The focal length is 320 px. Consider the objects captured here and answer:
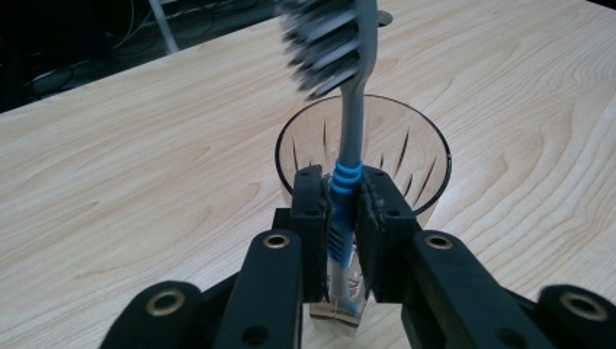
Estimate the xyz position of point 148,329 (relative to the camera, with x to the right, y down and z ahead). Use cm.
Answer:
(-2.6, 2.6, 5.2)

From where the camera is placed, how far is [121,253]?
0.224 metres

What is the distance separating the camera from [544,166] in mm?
256

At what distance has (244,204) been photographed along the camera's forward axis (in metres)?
0.246

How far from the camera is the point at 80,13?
1.172m

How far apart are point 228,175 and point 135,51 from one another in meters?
1.647

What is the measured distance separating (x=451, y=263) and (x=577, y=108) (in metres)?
0.334

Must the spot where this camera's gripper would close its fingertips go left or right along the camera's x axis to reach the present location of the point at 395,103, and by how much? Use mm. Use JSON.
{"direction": "right", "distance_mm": 34}

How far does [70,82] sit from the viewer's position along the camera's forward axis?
142.6 centimetres

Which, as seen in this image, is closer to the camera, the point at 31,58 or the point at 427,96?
the point at 427,96

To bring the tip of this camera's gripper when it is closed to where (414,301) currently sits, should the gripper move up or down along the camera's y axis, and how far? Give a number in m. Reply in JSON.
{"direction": "down", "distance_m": 0.021}

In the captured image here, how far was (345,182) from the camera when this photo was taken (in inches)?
3.74

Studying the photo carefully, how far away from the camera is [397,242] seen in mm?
76

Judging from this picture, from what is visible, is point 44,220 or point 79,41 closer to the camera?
point 44,220

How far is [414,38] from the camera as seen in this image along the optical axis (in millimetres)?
382

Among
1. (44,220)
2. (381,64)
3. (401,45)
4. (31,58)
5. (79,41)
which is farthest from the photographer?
(31,58)

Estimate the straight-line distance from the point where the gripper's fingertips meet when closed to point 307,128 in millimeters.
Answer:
64

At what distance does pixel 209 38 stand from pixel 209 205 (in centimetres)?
162.4

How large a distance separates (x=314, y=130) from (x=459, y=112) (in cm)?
19.3

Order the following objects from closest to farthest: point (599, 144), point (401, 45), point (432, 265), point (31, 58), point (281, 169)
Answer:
point (432, 265), point (281, 169), point (599, 144), point (401, 45), point (31, 58)

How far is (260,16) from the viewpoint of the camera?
69.25 inches

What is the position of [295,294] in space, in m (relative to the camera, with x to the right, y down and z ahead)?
(-0.002, 0.022, 0.057)

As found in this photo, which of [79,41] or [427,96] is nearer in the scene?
[427,96]

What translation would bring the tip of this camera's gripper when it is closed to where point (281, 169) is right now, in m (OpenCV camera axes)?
(-0.020, -0.010, 0.007)

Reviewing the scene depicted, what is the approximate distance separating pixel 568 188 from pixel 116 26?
1899 millimetres

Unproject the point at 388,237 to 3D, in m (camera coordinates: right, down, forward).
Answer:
(0.019, 0.015, 0.076)

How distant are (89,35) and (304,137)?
1.478 metres
